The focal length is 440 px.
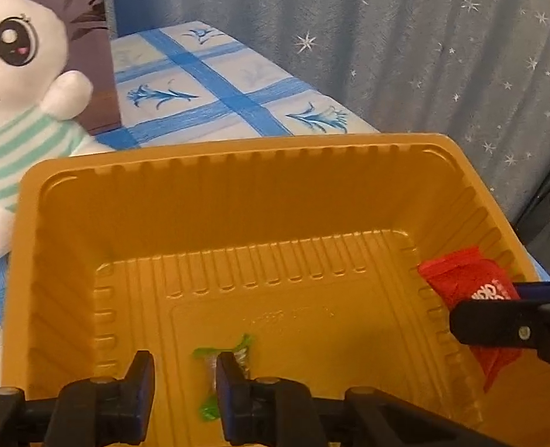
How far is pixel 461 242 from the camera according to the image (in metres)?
0.264

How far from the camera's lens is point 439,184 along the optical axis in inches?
11.03

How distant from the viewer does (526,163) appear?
1.039m

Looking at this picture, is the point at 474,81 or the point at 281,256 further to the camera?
the point at 474,81

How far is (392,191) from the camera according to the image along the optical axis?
0.942ft

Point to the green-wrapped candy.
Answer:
[212,365]

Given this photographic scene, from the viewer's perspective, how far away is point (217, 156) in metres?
0.235

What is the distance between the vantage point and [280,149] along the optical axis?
9.64 inches

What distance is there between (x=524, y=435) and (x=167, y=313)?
0.218 m

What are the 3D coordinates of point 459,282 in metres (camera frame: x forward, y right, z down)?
(0.183, 0.084, 0.025)

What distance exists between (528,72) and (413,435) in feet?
3.475

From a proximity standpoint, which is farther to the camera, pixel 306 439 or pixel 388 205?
pixel 388 205

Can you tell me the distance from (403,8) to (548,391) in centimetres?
60.1

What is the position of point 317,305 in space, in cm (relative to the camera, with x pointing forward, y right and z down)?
(25.9, 2.6, 4.8)

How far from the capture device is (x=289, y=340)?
0.240m

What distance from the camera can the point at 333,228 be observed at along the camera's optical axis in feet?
0.950

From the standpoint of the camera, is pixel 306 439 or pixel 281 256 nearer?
pixel 306 439

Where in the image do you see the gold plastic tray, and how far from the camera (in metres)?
(58,213), 0.213 metres

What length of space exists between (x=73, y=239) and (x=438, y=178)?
0.762 feet
